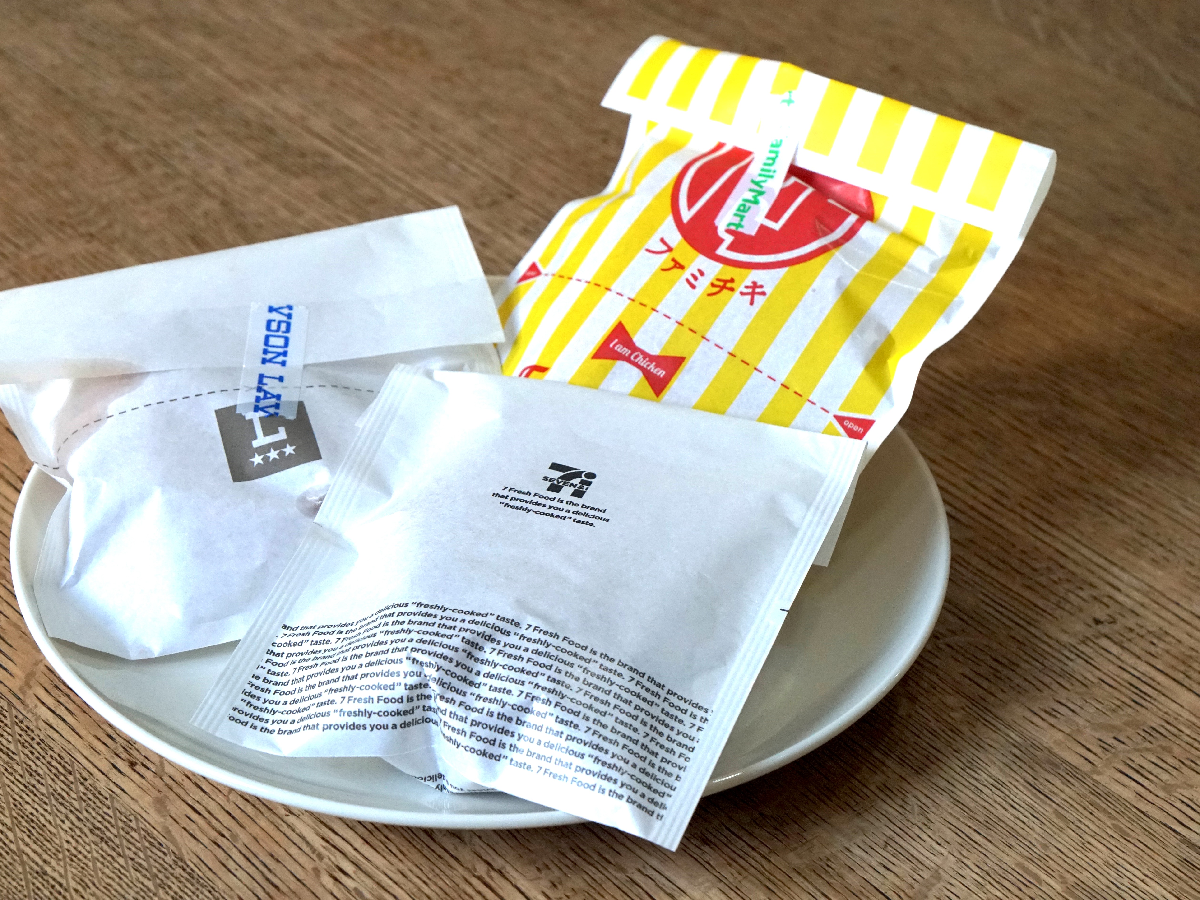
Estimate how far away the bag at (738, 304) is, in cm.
93.2
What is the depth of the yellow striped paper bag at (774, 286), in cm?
93.2
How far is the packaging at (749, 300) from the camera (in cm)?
93.2
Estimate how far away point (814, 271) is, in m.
0.910
